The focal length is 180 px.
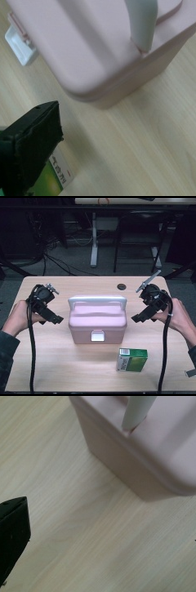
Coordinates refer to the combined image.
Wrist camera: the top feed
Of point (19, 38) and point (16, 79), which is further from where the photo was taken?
point (16, 79)

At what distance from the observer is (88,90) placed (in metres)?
0.149

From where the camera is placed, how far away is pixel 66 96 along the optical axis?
0.307 meters

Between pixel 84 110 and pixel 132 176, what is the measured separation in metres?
0.129

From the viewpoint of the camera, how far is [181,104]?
0.899 feet

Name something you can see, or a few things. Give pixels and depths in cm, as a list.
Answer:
- box [105, 45]: 14.6 cm

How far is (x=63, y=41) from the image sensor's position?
15.2cm

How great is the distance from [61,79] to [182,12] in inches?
4.69

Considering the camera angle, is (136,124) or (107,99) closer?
(107,99)

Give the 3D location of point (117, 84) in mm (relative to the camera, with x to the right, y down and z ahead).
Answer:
(19, -12, 164)

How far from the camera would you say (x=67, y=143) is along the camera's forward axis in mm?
294

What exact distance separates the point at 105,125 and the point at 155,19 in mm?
205

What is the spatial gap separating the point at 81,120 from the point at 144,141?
0.108 metres

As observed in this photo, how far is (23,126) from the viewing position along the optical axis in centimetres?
7.1

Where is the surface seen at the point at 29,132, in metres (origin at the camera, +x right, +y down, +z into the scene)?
(-0.025, 0.013, 0.069)

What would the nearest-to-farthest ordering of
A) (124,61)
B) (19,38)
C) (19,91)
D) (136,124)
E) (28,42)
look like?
(124,61)
(28,42)
(19,38)
(136,124)
(19,91)

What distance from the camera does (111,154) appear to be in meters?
0.280

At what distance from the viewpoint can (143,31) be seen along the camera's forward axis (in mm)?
117
